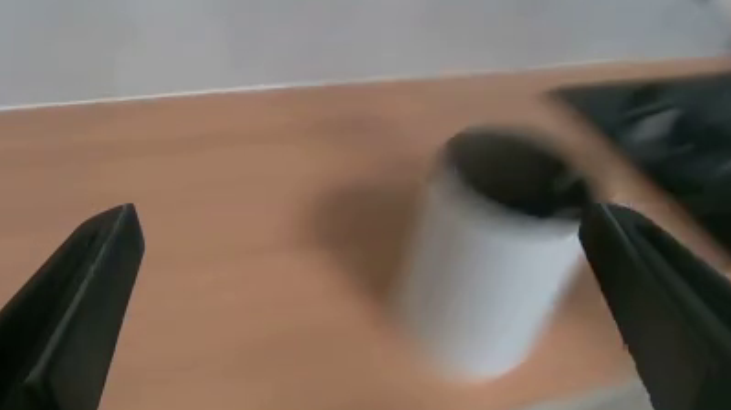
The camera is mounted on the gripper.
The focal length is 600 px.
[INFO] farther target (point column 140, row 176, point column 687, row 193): Point column 687, row 193.
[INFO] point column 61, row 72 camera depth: 79.7 cm.
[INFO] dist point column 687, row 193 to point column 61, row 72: 90.1 cm.
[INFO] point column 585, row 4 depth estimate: 106.4 cm.
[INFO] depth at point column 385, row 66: 99.6 cm.
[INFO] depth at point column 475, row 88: 100.8 cm.
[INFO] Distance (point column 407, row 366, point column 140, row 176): 40.2 cm.
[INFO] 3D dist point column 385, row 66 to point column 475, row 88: 15.3 cm.
